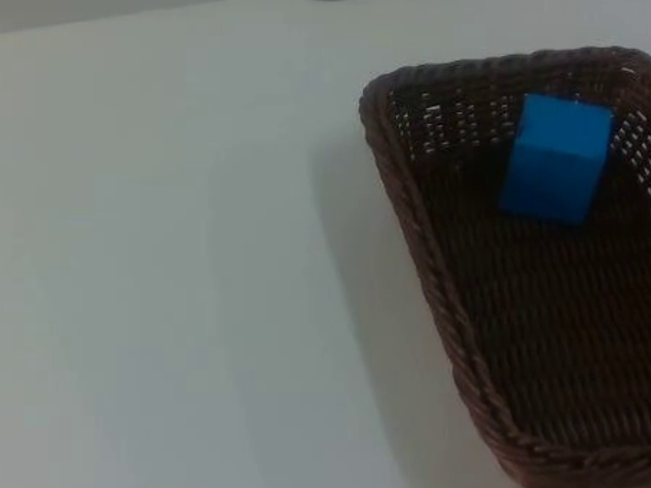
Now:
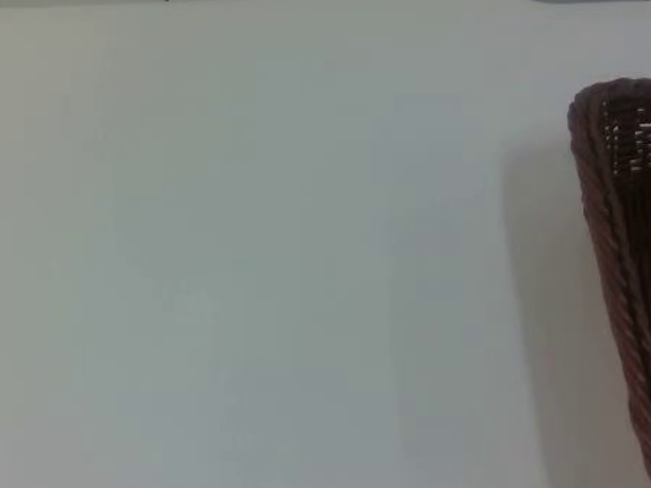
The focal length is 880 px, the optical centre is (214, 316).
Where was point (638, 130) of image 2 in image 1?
[426, 114]
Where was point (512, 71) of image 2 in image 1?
[304, 71]
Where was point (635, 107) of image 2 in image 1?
[420, 92]
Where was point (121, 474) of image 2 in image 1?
out of view
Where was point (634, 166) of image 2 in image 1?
[428, 148]
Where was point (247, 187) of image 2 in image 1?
[63, 217]
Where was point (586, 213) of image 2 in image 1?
[389, 201]
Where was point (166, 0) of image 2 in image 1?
out of view
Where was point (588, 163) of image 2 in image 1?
[383, 152]
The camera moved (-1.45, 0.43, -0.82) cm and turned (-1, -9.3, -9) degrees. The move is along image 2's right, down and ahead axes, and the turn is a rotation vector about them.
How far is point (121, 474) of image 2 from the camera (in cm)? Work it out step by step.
Same point in image 1: out of view, so can't triangulate
Depth by eye ≈ 46.0 cm
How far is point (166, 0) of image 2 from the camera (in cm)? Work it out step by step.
Same point in image 1: out of view, so can't triangulate
Depth by eye ≈ 75.9 cm
